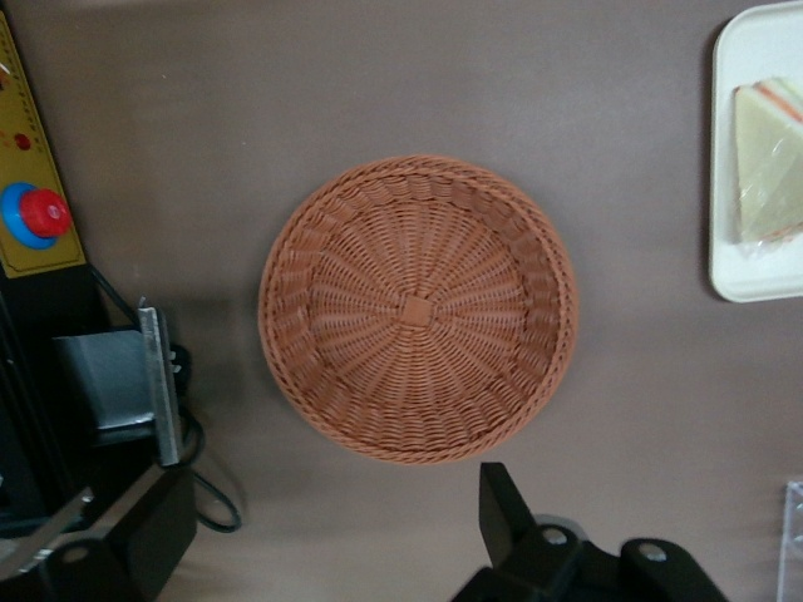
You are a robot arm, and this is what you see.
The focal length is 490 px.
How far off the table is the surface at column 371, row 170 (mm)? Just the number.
58
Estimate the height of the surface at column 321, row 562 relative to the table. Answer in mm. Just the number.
0
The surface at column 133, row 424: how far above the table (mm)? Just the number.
51
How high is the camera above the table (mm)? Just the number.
492
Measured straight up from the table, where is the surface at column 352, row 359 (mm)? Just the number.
15
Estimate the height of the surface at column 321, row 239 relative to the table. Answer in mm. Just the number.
24
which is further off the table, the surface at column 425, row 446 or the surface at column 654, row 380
surface at column 425, row 446
